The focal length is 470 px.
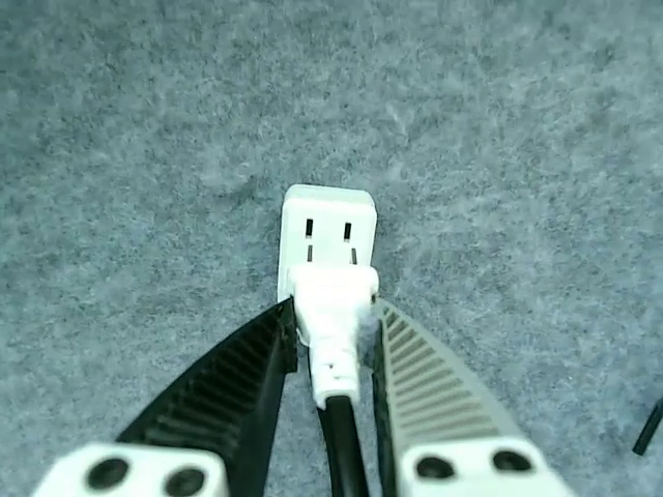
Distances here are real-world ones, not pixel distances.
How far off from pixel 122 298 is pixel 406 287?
0.105 meters

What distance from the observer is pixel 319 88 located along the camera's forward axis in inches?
6.21

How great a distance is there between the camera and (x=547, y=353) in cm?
17.9

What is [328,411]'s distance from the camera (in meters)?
0.106

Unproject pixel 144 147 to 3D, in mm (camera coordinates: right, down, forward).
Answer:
(-64, -35, 162)

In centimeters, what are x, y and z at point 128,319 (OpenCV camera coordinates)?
(-7.5, 2.7, 17.5)

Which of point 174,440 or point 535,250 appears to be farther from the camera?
point 535,250

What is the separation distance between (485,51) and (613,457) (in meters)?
0.166

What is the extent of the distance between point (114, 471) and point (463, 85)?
14.6cm

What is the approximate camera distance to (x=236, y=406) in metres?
0.092

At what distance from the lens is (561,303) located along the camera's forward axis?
175 mm

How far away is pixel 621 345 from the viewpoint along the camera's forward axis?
17.8cm

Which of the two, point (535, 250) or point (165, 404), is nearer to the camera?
point (165, 404)

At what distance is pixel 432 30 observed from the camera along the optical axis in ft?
0.504

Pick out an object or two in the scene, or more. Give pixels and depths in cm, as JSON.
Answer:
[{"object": "white two-prong plug", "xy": [332, 312], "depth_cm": 12.7}, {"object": "grey table cover", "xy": [497, 124], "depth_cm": 16.0}, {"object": "white rectangular outlet block", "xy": [328, 222], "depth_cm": 14.6}]

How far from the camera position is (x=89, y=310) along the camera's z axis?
174 millimetres

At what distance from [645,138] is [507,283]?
0.223 ft

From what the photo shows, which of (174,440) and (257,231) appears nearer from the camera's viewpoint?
(174,440)
